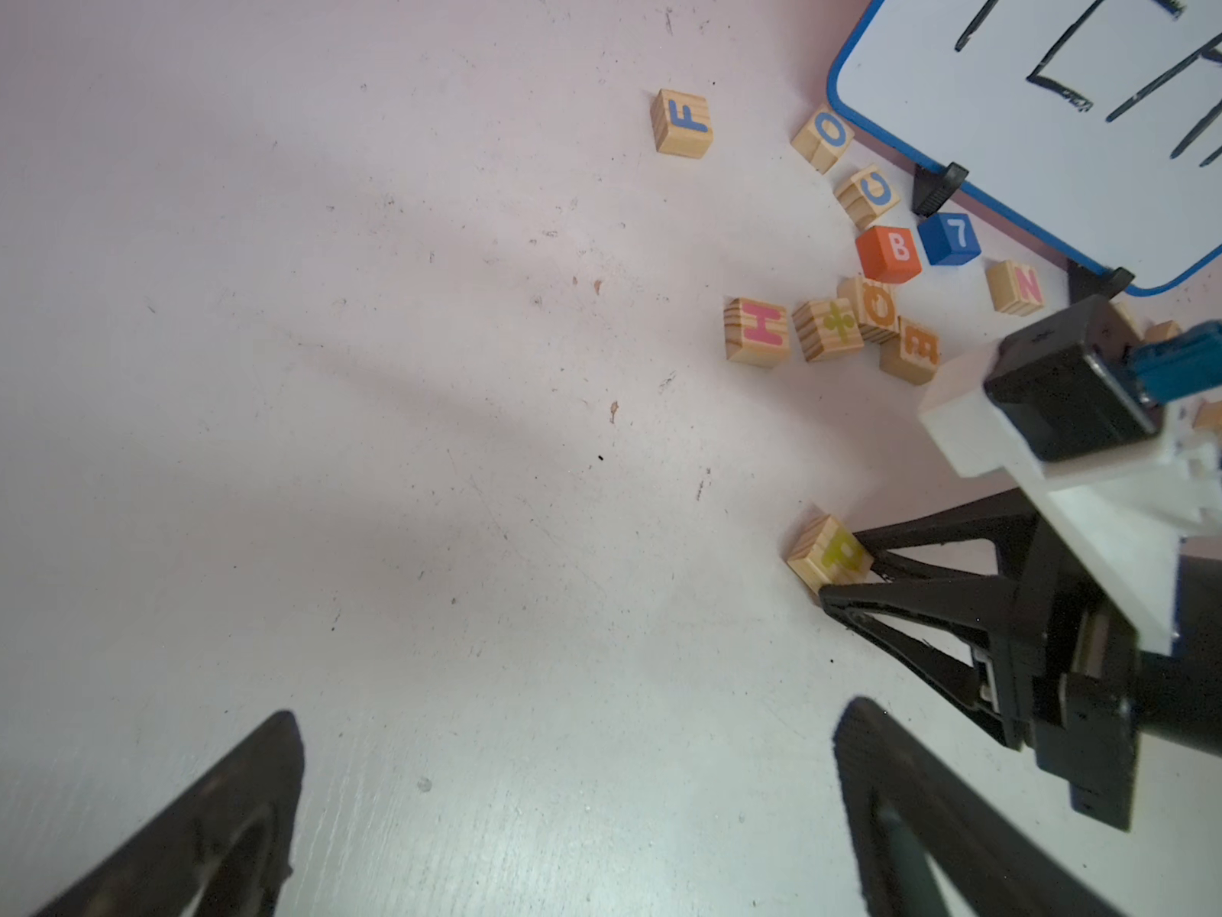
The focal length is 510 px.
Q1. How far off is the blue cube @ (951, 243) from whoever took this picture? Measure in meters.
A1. 0.333 meters from the camera.

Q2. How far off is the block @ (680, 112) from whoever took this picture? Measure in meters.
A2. 0.291 meters from the camera.

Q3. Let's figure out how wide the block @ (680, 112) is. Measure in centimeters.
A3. Maybe 3.5 centimeters.

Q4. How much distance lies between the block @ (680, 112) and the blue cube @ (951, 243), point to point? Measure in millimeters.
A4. Just about 199 millimeters.

